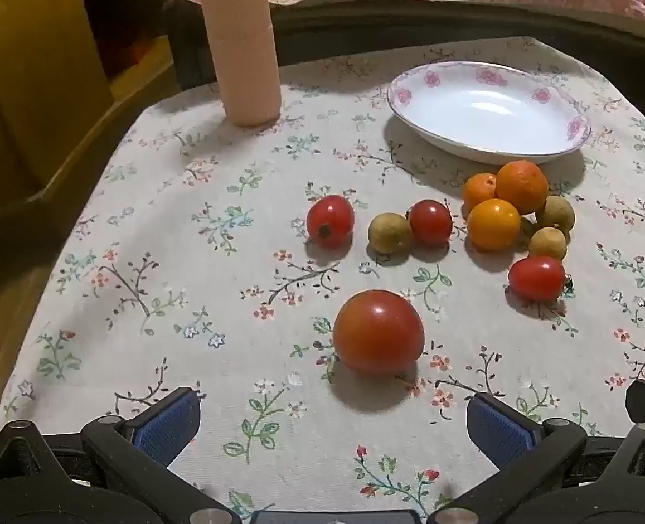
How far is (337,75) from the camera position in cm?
45.9

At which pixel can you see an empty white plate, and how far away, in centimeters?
(568, 112), 32.9 centimeters

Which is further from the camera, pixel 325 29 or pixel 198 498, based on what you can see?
pixel 325 29

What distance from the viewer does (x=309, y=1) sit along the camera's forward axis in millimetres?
428

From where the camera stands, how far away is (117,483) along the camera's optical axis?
7.0 cm

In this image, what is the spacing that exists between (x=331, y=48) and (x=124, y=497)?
1.627ft

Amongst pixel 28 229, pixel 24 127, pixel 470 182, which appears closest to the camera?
pixel 470 182

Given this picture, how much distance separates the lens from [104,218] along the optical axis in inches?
12.32

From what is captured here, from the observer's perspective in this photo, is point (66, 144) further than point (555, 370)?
Yes

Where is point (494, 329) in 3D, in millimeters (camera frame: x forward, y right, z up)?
(218, 96, -37)

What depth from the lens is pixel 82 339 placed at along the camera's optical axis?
223 mm

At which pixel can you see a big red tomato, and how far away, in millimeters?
(378, 331), 183 millimeters

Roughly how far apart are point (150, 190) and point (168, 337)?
0.518ft

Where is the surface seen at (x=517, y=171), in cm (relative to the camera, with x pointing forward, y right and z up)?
(24.5, 12.4, 6.0)

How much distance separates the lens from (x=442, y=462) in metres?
0.17

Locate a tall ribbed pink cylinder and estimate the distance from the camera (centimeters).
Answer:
(237, 29), 32.1 centimeters

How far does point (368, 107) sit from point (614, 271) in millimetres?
276

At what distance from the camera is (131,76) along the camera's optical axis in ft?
3.21

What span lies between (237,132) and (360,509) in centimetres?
33.6

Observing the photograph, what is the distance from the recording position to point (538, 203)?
24.5cm
